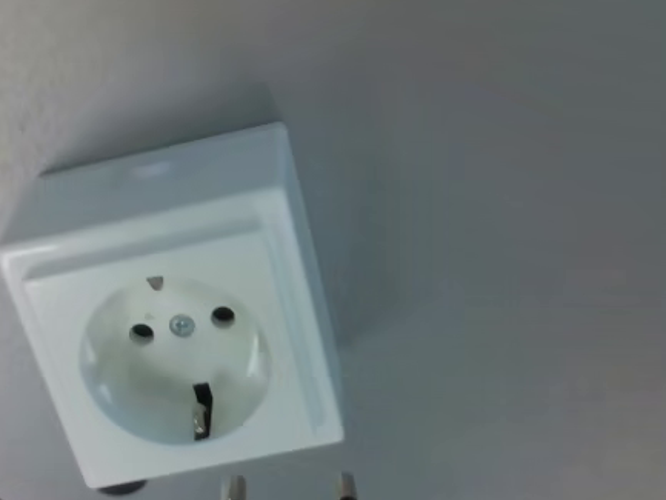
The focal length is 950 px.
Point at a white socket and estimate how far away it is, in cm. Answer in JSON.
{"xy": [160, 268], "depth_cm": 18.9}
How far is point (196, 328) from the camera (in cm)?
21.3
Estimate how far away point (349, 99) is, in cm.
22.2
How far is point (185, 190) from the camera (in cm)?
19.7
